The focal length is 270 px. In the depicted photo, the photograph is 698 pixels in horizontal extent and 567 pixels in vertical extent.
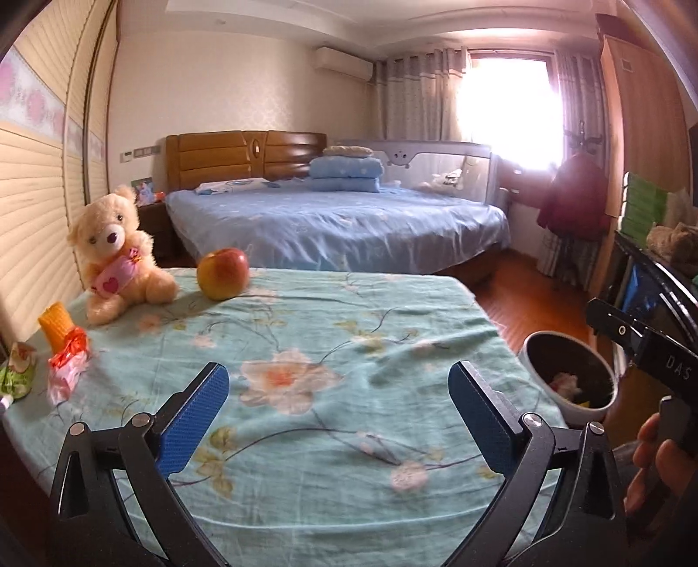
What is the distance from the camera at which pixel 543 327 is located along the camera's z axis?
1168mm

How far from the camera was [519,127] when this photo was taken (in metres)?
1.807

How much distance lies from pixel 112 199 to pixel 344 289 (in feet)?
1.410

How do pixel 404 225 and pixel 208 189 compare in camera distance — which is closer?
pixel 404 225

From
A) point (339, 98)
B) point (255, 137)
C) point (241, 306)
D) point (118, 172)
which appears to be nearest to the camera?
point (241, 306)

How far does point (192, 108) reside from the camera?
1821 millimetres

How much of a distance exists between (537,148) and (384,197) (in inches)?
69.04

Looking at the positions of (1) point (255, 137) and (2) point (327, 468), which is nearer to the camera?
(2) point (327, 468)

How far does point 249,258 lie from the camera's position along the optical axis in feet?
1.940

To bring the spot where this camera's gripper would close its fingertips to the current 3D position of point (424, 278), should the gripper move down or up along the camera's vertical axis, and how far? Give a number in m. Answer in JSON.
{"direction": "up", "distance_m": 0.052}

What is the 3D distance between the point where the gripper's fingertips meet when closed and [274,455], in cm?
12.7

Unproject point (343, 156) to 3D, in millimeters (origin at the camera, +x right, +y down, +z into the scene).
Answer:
(53, -933, 1772)

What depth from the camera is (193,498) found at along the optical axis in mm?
135

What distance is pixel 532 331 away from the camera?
113.9 centimetres

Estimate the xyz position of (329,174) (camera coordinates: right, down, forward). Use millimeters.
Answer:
(-49, -784, 1775)

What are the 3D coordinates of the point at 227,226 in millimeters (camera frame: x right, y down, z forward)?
(-306, -171, 703)

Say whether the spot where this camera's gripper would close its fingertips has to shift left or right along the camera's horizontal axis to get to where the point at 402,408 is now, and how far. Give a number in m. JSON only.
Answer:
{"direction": "right", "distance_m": 0.064}

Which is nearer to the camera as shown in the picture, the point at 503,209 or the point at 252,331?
the point at 252,331

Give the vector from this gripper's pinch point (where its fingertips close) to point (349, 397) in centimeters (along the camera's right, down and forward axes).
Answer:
(1.3, 7.4, 11.9)

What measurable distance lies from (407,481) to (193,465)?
172 mm

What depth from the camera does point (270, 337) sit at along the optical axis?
338mm

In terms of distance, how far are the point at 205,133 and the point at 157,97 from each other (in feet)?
2.143

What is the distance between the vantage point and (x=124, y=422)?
17.8 centimetres

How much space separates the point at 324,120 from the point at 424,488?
3338 millimetres

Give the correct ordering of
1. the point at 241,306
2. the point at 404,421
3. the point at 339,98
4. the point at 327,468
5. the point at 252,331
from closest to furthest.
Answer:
1. the point at 327,468
2. the point at 404,421
3. the point at 252,331
4. the point at 241,306
5. the point at 339,98

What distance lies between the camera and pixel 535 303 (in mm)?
1420

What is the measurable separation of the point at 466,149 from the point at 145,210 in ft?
8.134
